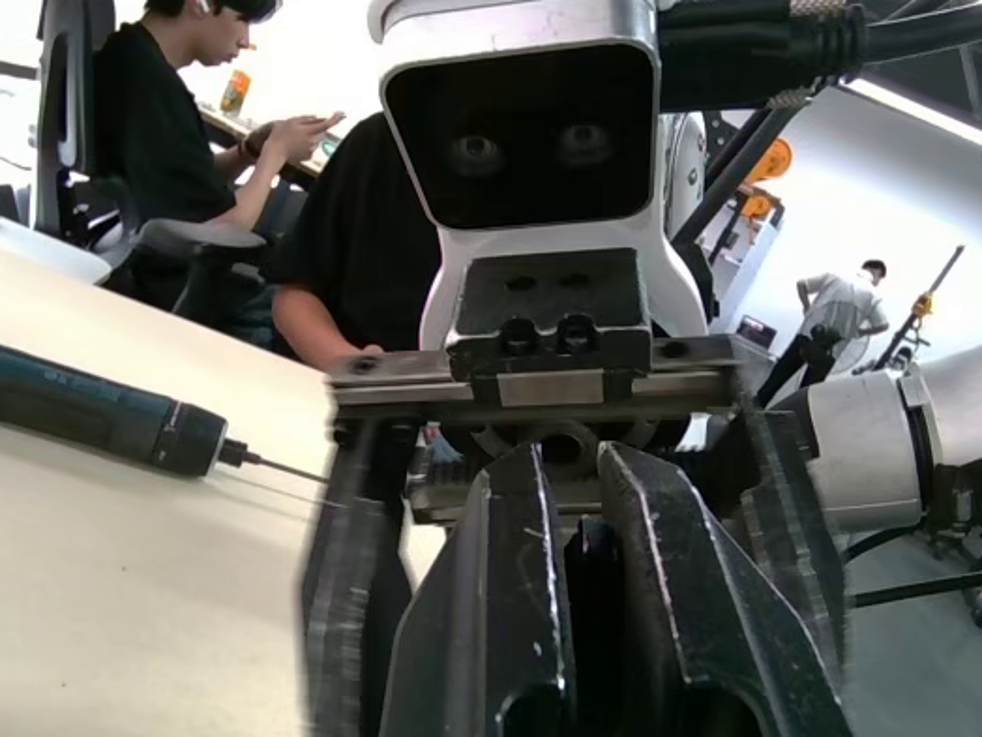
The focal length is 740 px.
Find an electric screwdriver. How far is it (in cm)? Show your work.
Pixel: (55, 404)
Opposite edges: (103, 452), (123, 384)
Apparent span = sqrt((123 - 103)**2 + (452 - 384)**2) = 71 px
Actual span ~ 3.9 cm
Distance = focal length * actual span / apparent span = 740 * 3.9 / 71 = 40.6 cm
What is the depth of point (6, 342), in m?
0.465
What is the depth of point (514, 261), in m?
0.136
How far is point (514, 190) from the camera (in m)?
0.128
